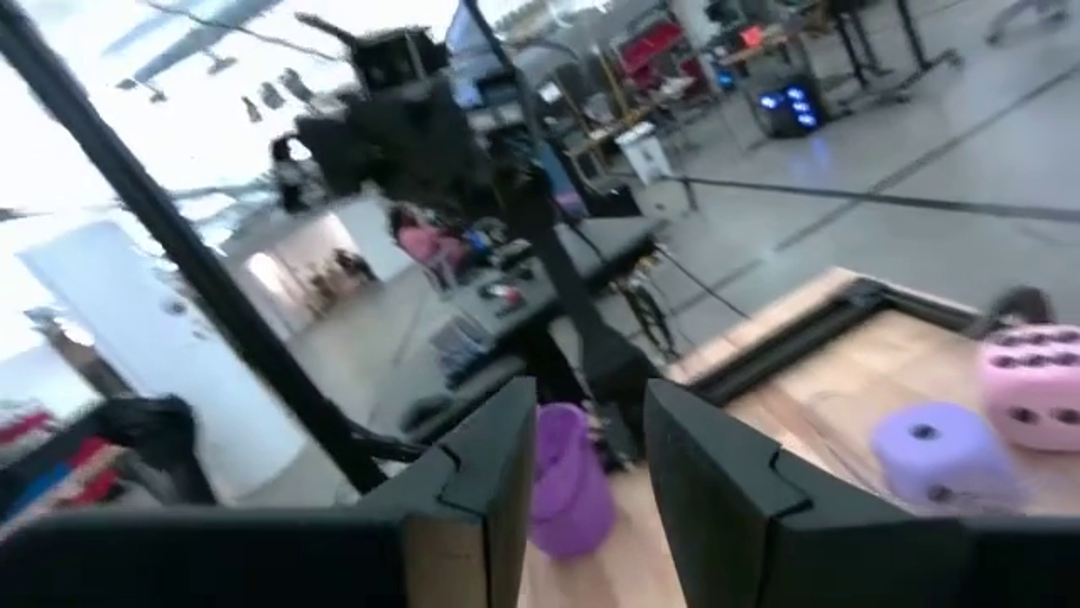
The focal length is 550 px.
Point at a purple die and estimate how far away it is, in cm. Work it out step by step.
Pixel: (939, 450)
Edge pixels: (946, 404), (946, 505)
Span in pixels = 505 - 404 = 101 px
True span ≈ 8.3 cm
Distance from the camera = focal length · true span / span in pixels = 550 · 8.3 / 101 = 45.2 cm
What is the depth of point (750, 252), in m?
3.294
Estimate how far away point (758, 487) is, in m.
0.064
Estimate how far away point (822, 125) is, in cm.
469.0
